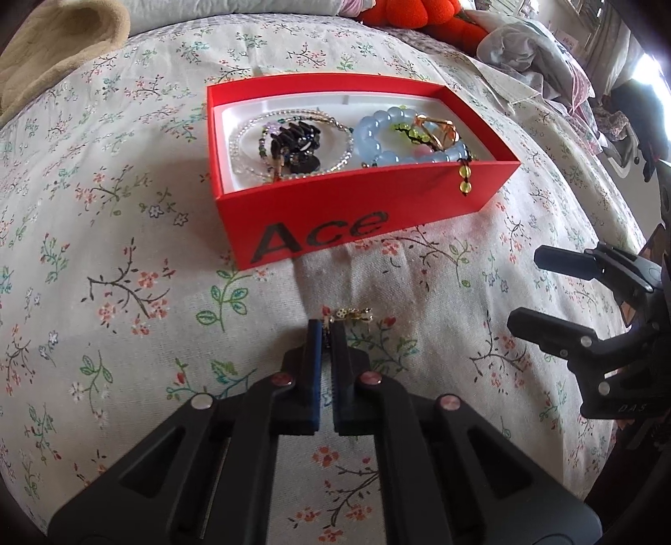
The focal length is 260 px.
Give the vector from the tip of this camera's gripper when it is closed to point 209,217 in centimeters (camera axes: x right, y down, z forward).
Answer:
(-6.5, -6.1, 0.5)

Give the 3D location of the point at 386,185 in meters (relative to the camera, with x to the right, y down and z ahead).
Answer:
(0.026, -0.033, 0.102)

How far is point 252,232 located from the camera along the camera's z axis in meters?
0.099

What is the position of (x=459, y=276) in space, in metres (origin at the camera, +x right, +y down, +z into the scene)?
(0.078, 0.007, 0.136)

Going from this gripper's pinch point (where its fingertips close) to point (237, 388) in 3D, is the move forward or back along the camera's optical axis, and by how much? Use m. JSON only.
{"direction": "back", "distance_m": 0.031}

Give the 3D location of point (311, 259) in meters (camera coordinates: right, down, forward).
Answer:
(-0.007, -0.003, 0.134)

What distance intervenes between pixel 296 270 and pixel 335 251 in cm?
2.3

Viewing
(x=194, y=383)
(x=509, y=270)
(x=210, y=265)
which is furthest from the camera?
(x=509, y=270)

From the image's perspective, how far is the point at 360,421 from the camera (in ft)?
0.215

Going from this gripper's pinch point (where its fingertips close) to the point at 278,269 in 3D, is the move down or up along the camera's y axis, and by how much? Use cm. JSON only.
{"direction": "up", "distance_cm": 3.2}

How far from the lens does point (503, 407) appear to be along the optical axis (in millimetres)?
102

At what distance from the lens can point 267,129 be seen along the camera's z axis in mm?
120

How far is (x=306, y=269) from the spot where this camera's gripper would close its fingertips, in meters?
0.033

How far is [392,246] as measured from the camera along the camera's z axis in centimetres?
13.9

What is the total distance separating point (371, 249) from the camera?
13.8cm

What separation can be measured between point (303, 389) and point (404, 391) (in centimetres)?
3.2

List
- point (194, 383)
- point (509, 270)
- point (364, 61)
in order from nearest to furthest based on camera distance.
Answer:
1. point (194, 383)
2. point (509, 270)
3. point (364, 61)

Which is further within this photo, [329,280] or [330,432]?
[329,280]

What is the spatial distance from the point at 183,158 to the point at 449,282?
0.612ft

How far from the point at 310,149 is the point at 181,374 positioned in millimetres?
119

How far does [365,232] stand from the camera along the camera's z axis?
135mm

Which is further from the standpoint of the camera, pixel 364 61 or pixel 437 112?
pixel 364 61

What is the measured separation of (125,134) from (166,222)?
0.434 feet

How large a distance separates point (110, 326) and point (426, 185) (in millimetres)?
170

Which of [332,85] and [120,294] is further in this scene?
[332,85]

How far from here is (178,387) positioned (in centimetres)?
9.3

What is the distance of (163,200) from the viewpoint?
0.431ft
